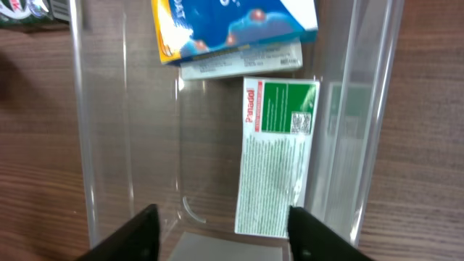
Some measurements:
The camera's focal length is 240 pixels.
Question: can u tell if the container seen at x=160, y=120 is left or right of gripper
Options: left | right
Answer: left

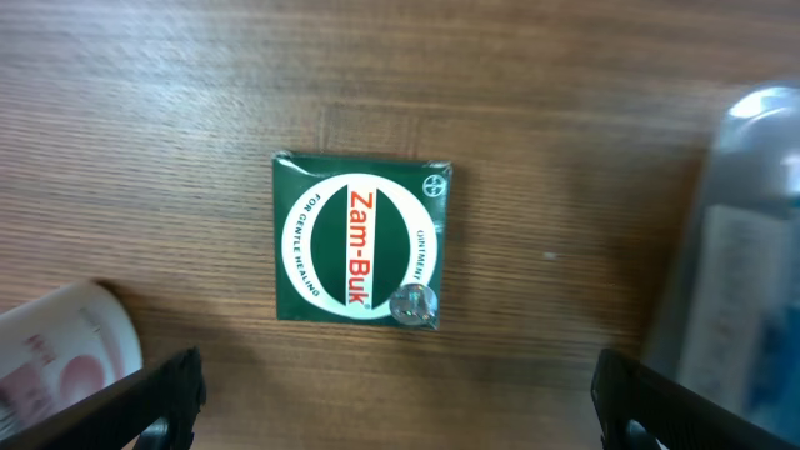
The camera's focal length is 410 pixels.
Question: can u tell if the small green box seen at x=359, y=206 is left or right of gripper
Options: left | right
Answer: left

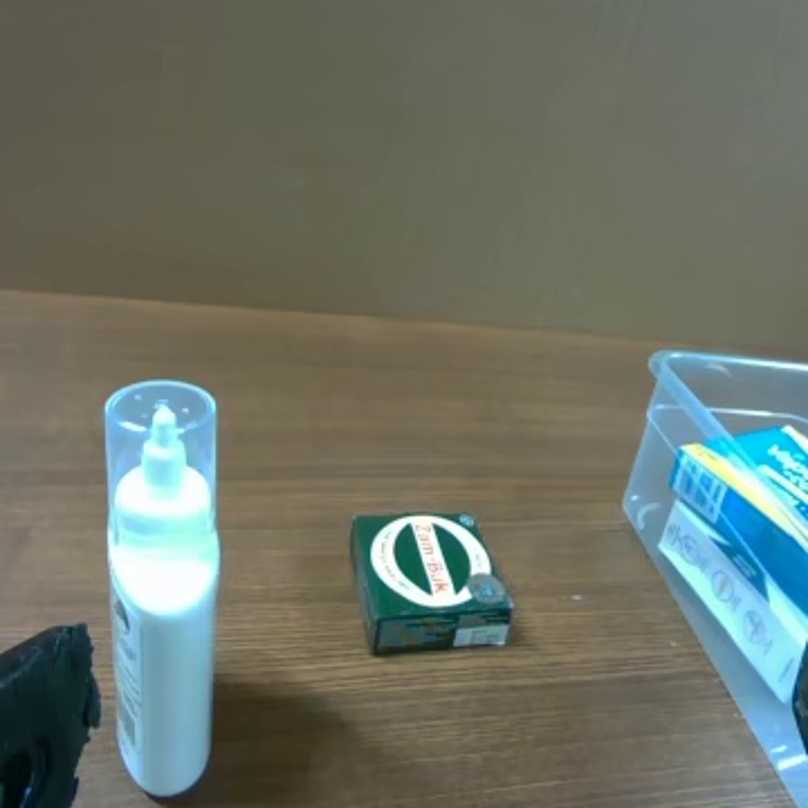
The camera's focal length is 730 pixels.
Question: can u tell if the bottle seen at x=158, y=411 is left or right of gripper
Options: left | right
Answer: left

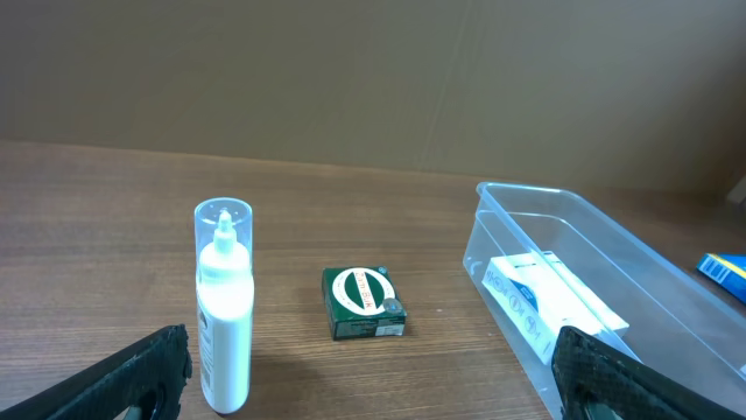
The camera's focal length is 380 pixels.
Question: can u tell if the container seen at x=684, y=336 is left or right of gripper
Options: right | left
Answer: right

